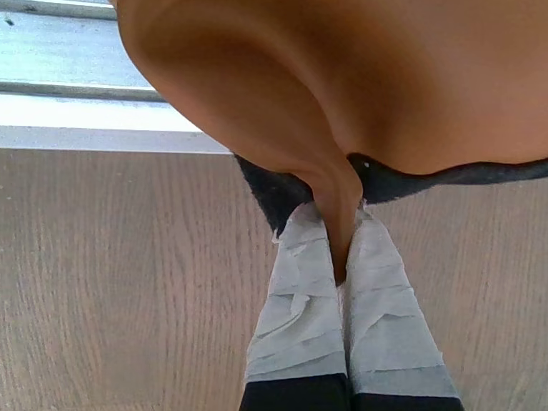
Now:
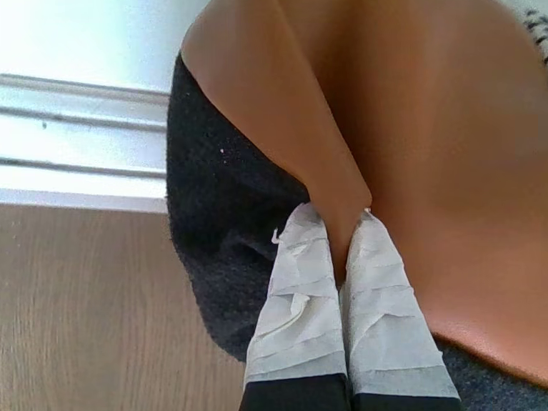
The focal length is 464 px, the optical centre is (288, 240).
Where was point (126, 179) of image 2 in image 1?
[146, 106]
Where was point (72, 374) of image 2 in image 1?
[99, 355]
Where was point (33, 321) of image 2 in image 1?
[43, 294]
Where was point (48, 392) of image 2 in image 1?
[73, 375]
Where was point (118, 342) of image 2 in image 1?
[153, 315]
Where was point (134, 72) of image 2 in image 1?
out of view
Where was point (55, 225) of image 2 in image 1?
[54, 168]
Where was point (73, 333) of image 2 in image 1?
[96, 306]
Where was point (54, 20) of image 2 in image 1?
out of view
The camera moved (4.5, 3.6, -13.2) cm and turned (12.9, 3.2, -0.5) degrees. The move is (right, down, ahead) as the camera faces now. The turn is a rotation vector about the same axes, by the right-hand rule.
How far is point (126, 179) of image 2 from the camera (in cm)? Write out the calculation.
Match in image 1: (146, 106)
Lens distortion: small
Corrected for the turn = (146, 106) rotated by (-12.9, -3.2, 0.5) degrees = (124, 211)
Disparity in y = 211 − 179 = 32 px
Pixels from centre = 211 − 240 = -29 px
Depth = (focal length × move down − pixels from centre × move ahead) ÷ disparity = (464 × 3.6 − (-29) × (-13.2)) ÷ 32 = (1670.4 − 382.8) ÷ 32 = 1287.6 ÷ 32 = 40.2 cm
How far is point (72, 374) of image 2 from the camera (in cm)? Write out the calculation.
Match in image 1: (99, 355)
Lens distortion: small
Corrected for the turn = (99, 355) rotated by (-12.9, -3.2, 0.5) degrees = (48, 477)
Disparity in y = 477 − 374 = 103 px
Pixels from centre = 477 − 240 = 237 px
Depth = (focal length × move down − pixels from centre × move ahead) ÷ disparity = (464 × 3.6 − 237 × (-13.2)) ÷ 103 = (1670.4 − (-3128.4)) ÷ 103 = 4798.8 ÷ 103 = 46.6 cm
